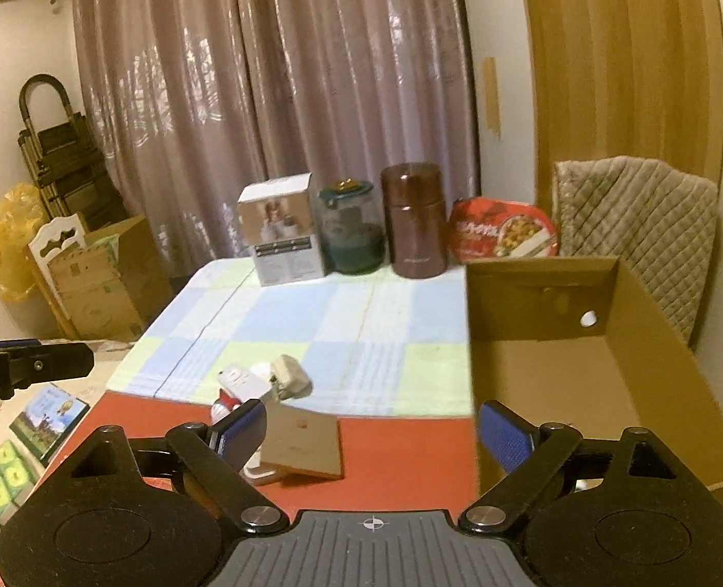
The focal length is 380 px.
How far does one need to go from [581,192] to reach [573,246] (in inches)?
4.28

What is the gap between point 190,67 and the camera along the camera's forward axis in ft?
4.49

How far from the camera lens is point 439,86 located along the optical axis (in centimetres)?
135.5

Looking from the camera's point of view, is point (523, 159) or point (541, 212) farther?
point (523, 159)

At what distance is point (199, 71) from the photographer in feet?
4.52

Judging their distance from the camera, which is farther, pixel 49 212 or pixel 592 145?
pixel 49 212

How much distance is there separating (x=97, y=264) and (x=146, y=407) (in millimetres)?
888

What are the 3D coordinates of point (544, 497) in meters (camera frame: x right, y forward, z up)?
(0.037, 0.064, -0.041)

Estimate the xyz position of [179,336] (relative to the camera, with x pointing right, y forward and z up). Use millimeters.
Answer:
(-334, 648, -75)

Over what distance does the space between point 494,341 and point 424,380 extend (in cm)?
11.9

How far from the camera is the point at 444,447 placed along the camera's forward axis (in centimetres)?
38.6

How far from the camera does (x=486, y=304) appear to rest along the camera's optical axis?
48.4 cm

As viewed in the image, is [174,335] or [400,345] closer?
[400,345]

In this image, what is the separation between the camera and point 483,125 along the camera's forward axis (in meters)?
1.23

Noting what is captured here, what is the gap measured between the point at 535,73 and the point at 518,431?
0.71m

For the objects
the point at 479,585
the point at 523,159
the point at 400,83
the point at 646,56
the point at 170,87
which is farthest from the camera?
the point at 170,87

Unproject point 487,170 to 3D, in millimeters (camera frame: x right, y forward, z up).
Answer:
(452, 1302, 452)

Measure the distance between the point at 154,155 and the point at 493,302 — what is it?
1.77 m

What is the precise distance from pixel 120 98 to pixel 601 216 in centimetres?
204.0

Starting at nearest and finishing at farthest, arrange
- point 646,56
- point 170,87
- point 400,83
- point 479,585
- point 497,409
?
point 479,585 < point 497,409 < point 646,56 < point 400,83 < point 170,87

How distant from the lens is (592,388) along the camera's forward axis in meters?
0.41

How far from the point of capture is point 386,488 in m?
0.35

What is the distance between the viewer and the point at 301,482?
373 mm
